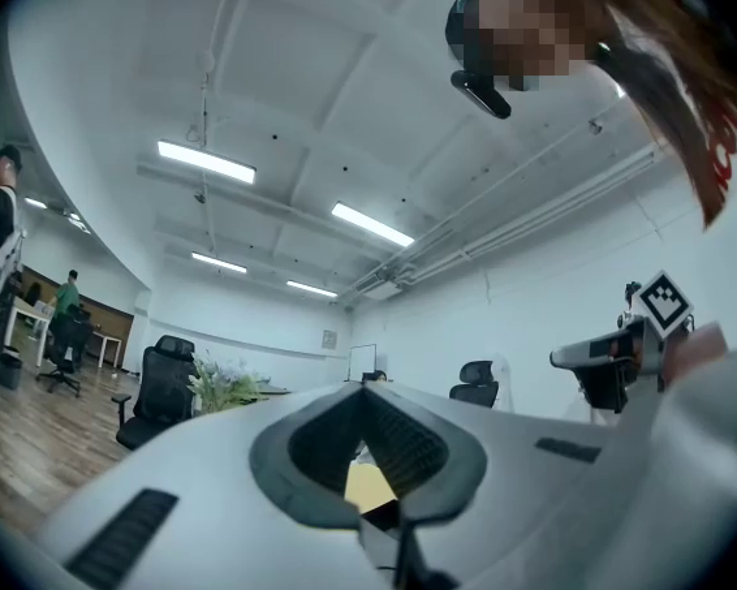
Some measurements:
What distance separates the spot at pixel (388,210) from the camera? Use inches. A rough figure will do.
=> Approx. 122 inches.
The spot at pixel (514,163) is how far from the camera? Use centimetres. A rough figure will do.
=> Approx. 214 centimetres.
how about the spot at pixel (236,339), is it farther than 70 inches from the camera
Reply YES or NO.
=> YES.
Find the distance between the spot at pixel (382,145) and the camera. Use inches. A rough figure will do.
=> Approx. 83 inches.
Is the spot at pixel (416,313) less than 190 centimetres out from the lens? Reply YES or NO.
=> NO.
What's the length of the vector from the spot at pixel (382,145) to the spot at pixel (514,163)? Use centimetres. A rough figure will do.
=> Approx. 196 centimetres.
